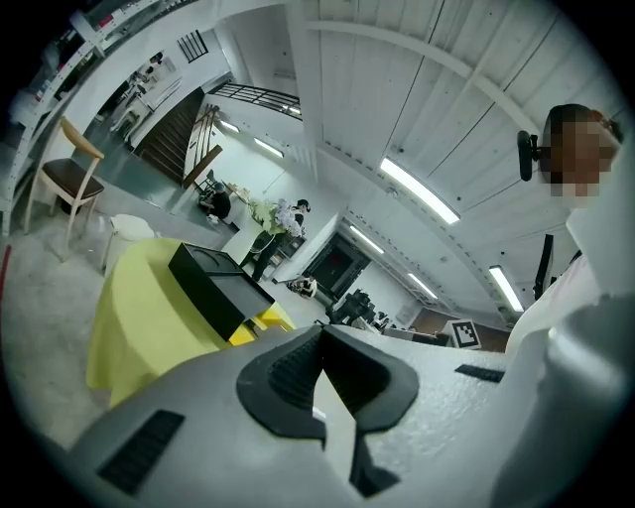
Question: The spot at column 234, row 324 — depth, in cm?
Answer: 27.8 cm.

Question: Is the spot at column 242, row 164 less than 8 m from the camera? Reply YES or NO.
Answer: YES.

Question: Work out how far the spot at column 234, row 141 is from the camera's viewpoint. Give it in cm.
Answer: 399.7 cm.

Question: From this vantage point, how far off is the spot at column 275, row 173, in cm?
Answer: 393.5 cm.

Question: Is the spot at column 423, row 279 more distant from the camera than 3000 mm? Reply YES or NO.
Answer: YES.

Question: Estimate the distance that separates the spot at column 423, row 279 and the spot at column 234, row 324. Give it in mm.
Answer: 5186 mm.

